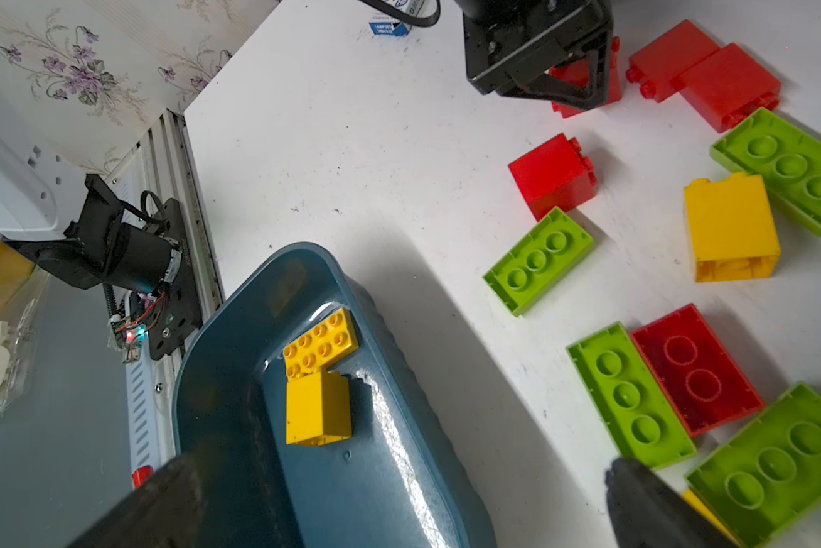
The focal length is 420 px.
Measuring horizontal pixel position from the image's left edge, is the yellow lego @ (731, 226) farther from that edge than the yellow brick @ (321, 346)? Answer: Yes.
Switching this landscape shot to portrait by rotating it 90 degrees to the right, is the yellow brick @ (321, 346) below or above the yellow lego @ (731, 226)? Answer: Above.
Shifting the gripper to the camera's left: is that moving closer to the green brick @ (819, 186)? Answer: No.
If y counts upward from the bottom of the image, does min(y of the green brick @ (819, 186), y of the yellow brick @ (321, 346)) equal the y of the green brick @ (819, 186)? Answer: No.
